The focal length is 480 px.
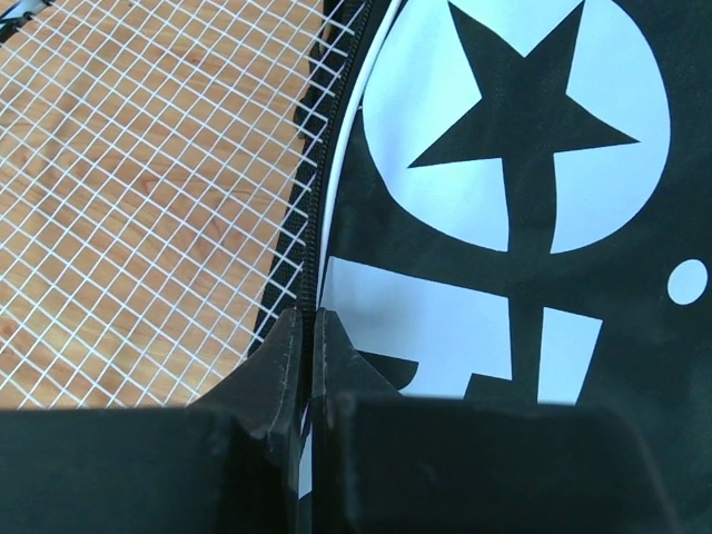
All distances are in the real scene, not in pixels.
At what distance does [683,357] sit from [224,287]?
0.207 m

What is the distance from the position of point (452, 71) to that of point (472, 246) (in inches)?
2.76

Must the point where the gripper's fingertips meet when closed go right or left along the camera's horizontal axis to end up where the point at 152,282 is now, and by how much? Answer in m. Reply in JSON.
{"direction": "left", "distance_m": 0.083}

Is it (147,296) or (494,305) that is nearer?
(494,305)

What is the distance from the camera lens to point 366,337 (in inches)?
7.18

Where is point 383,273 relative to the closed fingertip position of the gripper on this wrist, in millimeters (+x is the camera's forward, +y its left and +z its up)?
(38, -31, 15)

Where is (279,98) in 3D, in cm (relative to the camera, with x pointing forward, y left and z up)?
(23.5, 3.8, 8.4)

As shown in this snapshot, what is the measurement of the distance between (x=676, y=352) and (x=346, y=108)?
172 mm

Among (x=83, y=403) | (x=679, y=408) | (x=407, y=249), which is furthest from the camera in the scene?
(x=83, y=403)

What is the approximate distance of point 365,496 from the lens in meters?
0.031

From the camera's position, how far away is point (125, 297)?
9.29 inches

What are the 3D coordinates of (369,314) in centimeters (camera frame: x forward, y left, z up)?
(18.3, -0.5, -1.8)

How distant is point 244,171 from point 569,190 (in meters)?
0.148

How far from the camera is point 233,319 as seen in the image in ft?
0.772

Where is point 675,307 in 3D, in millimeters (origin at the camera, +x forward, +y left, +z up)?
(215, -135, -17)

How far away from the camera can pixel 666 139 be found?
216 millimetres

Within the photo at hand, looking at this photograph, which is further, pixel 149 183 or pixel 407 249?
pixel 149 183

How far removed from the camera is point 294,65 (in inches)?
9.25

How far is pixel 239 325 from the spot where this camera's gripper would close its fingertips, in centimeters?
9.6

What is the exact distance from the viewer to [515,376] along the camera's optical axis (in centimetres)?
20.1

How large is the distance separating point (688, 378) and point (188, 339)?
8.87 inches

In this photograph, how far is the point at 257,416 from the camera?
71 mm

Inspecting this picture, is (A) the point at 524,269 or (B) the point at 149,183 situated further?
(B) the point at 149,183

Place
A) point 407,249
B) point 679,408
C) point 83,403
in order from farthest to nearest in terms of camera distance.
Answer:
point 83,403 > point 679,408 > point 407,249

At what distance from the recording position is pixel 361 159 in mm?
182

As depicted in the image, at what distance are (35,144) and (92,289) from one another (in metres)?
0.085

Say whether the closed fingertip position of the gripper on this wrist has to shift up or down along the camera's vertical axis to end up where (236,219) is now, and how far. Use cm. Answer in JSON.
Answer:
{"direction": "up", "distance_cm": 4.1}
